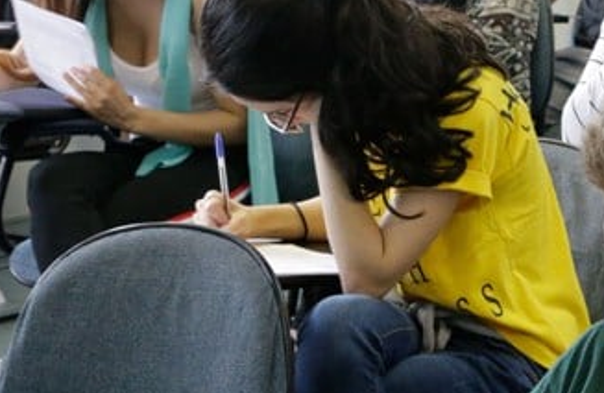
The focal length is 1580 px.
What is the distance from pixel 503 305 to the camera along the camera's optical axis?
7.23 feet

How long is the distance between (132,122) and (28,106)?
59 cm

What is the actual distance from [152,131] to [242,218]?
23.9 inches

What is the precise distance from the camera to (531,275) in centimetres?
223

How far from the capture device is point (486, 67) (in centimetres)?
232

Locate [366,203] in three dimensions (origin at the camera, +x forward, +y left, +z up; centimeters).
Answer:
(227, -9, -1)

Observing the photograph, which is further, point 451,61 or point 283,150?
point 283,150

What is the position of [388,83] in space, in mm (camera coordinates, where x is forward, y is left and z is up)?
(2213, -122, 158)

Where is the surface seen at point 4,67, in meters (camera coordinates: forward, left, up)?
(3.44, 0.64, 0.28)

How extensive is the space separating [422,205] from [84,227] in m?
1.00

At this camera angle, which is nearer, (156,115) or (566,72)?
(156,115)

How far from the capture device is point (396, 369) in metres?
2.16

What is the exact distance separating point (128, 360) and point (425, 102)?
562 mm

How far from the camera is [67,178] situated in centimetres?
310

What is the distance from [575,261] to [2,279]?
90.3 inches

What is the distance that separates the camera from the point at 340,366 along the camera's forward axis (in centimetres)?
210

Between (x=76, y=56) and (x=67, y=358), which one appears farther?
(x=76, y=56)

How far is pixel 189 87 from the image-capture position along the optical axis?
3.06m

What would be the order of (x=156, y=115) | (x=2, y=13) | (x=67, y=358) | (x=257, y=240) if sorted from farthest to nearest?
(x=2, y=13) > (x=156, y=115) > (x=257, y=240) > (x=67, y=358)

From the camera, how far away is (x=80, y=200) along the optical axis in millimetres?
3074

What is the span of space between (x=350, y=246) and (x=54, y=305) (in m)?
0.43

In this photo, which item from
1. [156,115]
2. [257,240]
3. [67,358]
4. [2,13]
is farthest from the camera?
[2,13]

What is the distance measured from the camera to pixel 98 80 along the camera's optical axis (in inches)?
119
